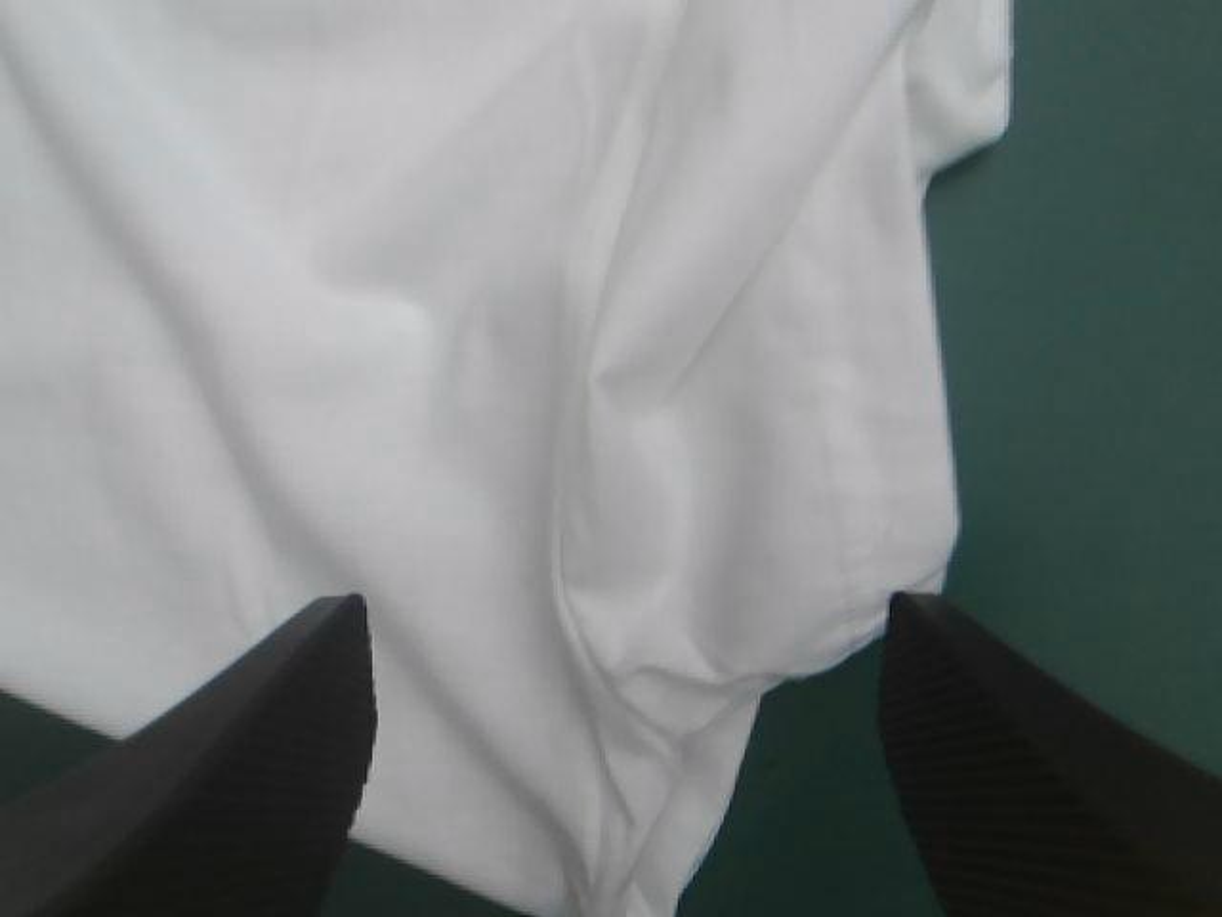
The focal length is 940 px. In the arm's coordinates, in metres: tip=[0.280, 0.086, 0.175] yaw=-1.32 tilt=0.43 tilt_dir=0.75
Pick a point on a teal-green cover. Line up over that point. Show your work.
Teal-green cover: at (1108, 384)
Going straight down, the gripper lands at: (699, 563)
Offset right in the image: about 0.084 m
Offset up in the image: about 0.041 m
Image right, in the arm's axes = (cos(yaw), sin(yaw)) = (cos(-1.32), sin(-1.32)) = (0.248, -0.969)
Image up, in the arm's axes = (-sin(yaw), cos(yaw)) = (0.969, 0.248)
Move = offset right * image right + offset up * image up = 0.084 * (0.248, -0.969) + 0.041 * (0.969, 0.248) = (0.061, -0.071) m
Goal = tip + move = (0.280, 0.086) + (0.061, -0.071) = (0.341, 0.015) m
Distance to move = sqrt(0.061^2 + (-0.071)^2) = 0.094 m
Lined up already (within 0.02 m)? 0.094 >= 0.02, so no
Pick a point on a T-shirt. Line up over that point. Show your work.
T-shirt: at (382, 287)
Going straight down, the gripper lands at: (699, 563)
Offset right in the image: about -0.078 m
Offset up in the image: about 0.063 m
Image right, in the arm's axes = (cos(yaw), sin(yaw)) = (cos(-1.32), sin(-1.32)) = (0.248, -0.969)
Image up, in the arm's axes = (-sin(yaw), cos(yaw)) = (0.969, 0.248)
Move = offset right * image right + offset up * image up = -0.078 * (0.248, -0.969) + 0.063 * (0.969, 0.248) = (0.042, 0.091) m
Goal = tip + move = (0.280, 0.086) + (0.042, 0.091) = (0.322, 0.177) m
Distance to move = sqrt(0.042^2 + 0.091^2) = 0.100 m
Lined up already (within 0.02 m)? 0.100 >= 0.02, so no
